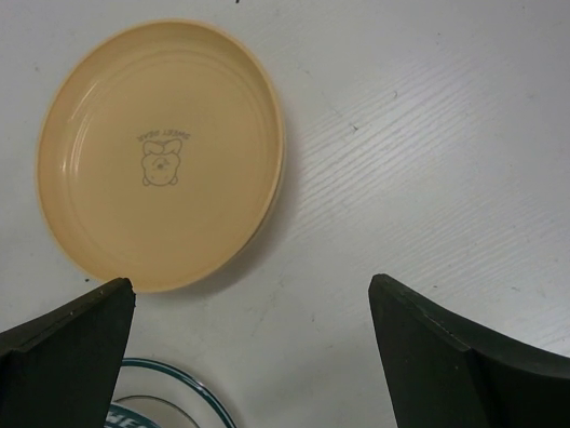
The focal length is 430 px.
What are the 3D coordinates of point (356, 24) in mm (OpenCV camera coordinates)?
(53, -139, 321)

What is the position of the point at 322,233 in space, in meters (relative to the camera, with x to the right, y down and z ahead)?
(0.027, 0.015, 0.314)

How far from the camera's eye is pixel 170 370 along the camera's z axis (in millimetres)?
321

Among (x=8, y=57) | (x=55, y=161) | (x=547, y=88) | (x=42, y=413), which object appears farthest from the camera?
(x=8, y=57)

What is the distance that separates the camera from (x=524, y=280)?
0.289 meters

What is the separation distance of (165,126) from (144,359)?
181 mm

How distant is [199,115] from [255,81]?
0.164ft

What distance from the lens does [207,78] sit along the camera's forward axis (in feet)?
1.035

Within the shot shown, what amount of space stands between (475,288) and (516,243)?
0.131ft

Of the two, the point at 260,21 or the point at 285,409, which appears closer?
the point at 285,409

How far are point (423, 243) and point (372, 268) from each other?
0.128 ft

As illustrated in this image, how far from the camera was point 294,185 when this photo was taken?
1.051 feet

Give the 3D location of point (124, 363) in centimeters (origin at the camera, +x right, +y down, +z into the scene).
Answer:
(-12.7, 11.8, 32.7)

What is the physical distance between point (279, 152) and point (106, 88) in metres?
0.154

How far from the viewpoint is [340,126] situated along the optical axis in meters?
0.317

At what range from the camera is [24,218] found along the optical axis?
356 millimetres

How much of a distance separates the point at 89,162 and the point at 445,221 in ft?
0.884

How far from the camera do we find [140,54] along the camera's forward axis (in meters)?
0.321

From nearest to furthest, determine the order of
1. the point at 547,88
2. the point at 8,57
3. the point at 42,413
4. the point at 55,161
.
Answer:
the point at 42,413, the point at 547,88, the point at 55,161, the point at 8,57

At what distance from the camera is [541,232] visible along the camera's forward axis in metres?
0.290

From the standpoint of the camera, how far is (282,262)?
1.041 feet

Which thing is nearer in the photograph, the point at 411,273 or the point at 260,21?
the point at 411,273
